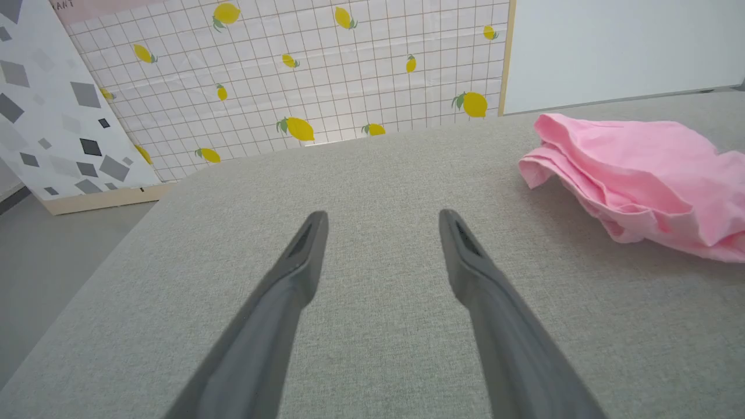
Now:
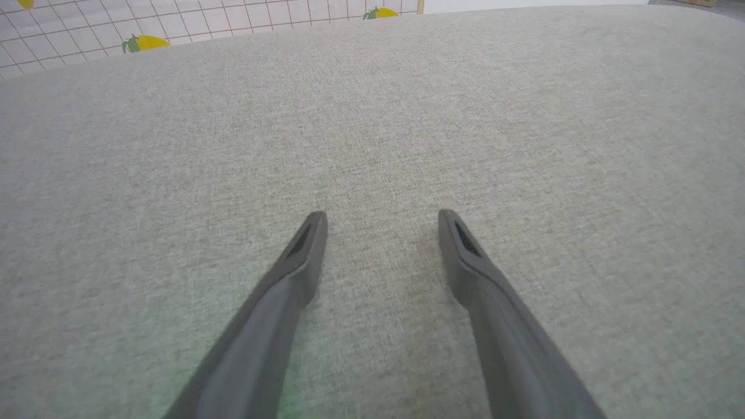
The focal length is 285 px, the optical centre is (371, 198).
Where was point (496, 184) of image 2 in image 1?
[546, 248]
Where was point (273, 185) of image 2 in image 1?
[428, 239]
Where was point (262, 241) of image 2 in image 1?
[427, 265]
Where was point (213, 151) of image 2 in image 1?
[394, 219]
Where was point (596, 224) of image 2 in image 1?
[602, 274]
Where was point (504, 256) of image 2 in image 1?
[546, 284]
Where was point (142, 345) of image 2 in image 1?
[384, 301]
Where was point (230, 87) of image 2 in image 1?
[392, 181]
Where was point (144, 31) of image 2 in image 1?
[293, 115]
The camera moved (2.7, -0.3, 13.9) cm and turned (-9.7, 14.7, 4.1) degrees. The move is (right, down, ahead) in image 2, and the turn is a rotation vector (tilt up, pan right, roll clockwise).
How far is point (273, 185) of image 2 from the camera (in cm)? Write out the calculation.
Same point in image 1: (428, 239)
Lens distortion: small
Without the rotation = (428, 239) rotated by (9.7, -14.7, -4.1) degrees = (355, 188)
Disparity in x = 355 - 273 = 82 px
Pixels from centre = 355 - 371 = -16 px
Depth = (focal length * move right - pixels from centre * move ahead) / disparity = (285 * 2.7 - (-16) * 13.9) / 82 = (769.5 - (-222.4)) / 82 = 991.9 / 82 = 12.1 cm
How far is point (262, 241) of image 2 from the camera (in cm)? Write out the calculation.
Same point in image 1: (427, 265)
Lens distortion: small
Without the rotation = (427, 265) rotated by (9.7, -14.7, -4.1) degrees = (355, 213)
Disparity in x = 355 - 262 = 93 px
Pixels from centre = 355 - 371 = -16 px
Depth = (focal length * move right - pixels from centre * move ahead) / disparity = (285 * 2.7 - (-16) * 13.9) / 93 = (769.5 - (-222.4)) / 93 = 991.9 / 93 = 10.7 cm
